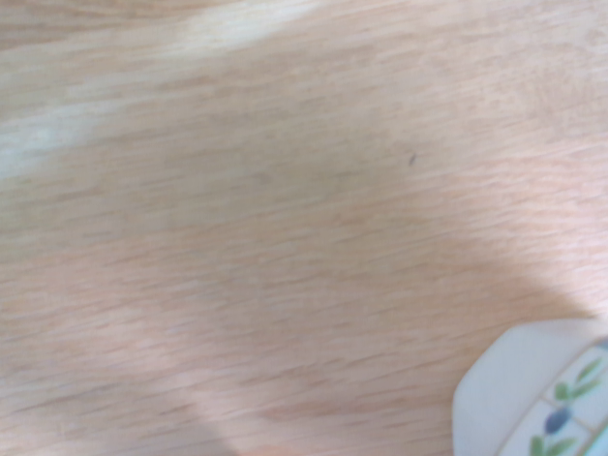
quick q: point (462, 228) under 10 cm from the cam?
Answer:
nope
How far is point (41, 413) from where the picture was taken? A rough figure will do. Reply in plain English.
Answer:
The picture puts point (41, 413) at a depth of 15 cm.
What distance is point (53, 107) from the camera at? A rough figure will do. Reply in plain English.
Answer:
Point (53, 107) lies at roughly 14 cm from the camera.
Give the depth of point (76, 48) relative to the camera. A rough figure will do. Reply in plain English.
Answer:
Point (76, 48) has a depth from the camera of 14 cm.
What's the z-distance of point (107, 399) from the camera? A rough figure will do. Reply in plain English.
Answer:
Point (107, 399) sits 15 cm from the camera.
